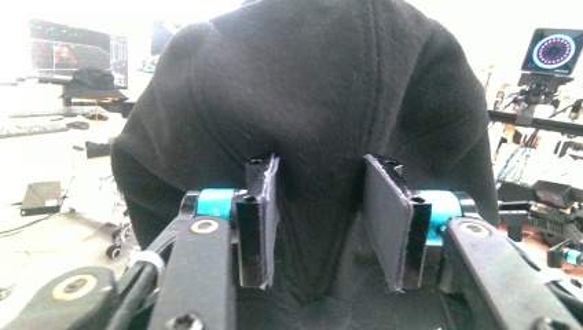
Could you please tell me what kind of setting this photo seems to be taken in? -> A bright, cluttered lab or workshop.
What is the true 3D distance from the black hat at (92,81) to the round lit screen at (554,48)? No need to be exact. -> 177 cm
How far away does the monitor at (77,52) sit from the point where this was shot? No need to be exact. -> 152 cm
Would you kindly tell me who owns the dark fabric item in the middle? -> I'm sorry, but I can't tell who owns it from the photo.
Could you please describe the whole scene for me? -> A large piece of black, seamed fabric fills the middle of the view, with the two flat-padded jaws of a gripper in front of it. Behind it is a bright, washed-out room with a screen on the left, and a display showing a glowing ring and assorted equipment on the right.
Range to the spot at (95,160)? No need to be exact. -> 237 cm
